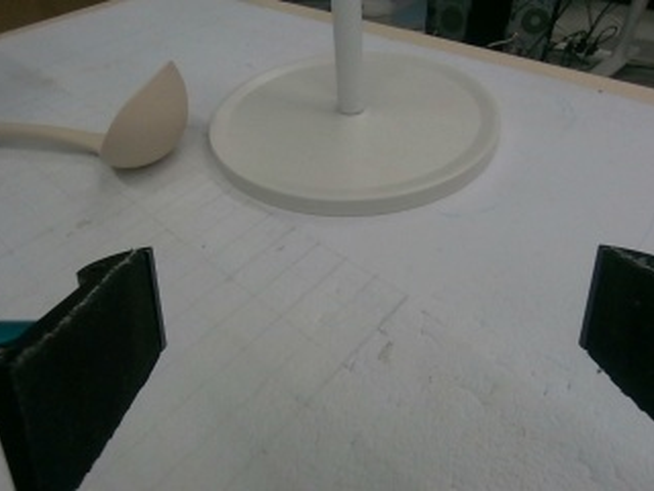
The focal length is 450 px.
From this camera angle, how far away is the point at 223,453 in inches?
6.59

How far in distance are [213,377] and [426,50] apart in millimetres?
366

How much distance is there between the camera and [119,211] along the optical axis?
0.908 feet

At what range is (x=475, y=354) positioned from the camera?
19.0 cm

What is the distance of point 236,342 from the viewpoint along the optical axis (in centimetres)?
20.3

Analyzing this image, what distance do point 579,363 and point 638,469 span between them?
0.042 meters

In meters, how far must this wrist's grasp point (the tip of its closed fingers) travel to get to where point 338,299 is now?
0.105

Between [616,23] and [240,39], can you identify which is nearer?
[240,39]

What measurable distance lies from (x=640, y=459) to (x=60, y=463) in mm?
182

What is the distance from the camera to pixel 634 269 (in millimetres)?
78

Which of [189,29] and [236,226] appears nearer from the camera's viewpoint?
[236,226]

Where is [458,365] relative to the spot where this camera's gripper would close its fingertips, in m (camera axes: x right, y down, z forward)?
(0.048, 0.044, 0.075)

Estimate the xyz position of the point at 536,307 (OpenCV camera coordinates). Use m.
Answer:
(0.096, 0.029, 0.205)

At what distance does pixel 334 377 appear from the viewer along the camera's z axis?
187 mm

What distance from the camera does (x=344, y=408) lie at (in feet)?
0.580

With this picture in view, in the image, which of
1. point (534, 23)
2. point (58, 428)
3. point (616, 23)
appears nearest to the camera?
point (58, 428)

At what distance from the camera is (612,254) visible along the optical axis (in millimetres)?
82

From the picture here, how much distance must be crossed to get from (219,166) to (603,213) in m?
0.236

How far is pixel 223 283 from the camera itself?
229 millimetres

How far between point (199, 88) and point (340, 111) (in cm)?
15.0

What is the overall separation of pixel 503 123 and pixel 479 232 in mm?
120

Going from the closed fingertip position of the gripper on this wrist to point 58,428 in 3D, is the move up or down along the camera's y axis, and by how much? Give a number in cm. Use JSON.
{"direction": "down", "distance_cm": 1.9}

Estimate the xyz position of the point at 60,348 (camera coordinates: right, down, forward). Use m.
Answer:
(-0.038, 0.015, 0.062)

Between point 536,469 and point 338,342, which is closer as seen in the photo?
point 536,469

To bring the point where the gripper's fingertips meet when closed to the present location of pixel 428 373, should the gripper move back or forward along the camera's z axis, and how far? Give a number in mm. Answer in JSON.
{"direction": "forward", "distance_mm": 73}

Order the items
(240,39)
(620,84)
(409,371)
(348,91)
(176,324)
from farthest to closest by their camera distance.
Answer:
1. (240,39)
2. (620,84)
3. (348,91)
4. (176,324)
5. (409,371)

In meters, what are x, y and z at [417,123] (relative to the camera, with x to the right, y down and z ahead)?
(0.062, -0.083, 0.305)
